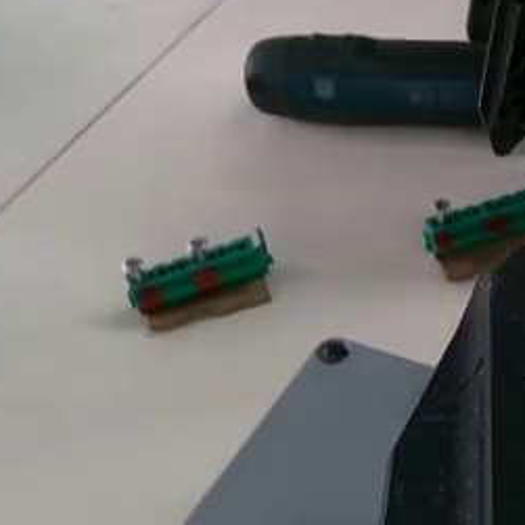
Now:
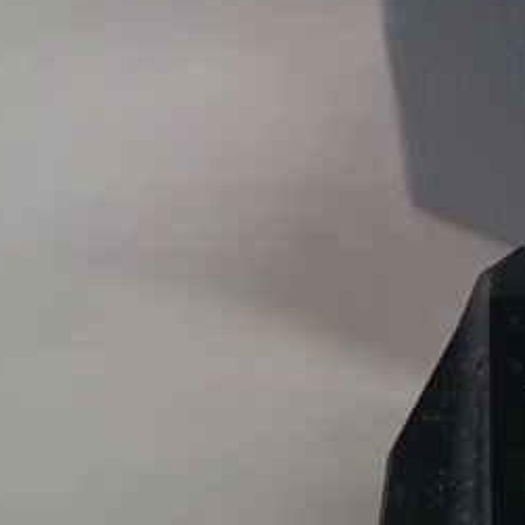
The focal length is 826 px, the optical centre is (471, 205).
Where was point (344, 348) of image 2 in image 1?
out of view
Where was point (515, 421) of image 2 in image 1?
on the gripper
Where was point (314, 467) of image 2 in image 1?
out of view
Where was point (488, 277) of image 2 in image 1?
on the gripper
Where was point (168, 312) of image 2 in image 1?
out of view
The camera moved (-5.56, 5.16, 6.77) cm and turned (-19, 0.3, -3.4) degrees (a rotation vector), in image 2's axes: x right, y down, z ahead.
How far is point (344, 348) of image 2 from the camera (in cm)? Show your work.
Match in image 1: out of view, so can't triangulate
Depth: about 13.1 cm
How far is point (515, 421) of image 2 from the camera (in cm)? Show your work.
Match in image 1: it moves with the camera, so can't triangulate
Depth: about 6.3 cm
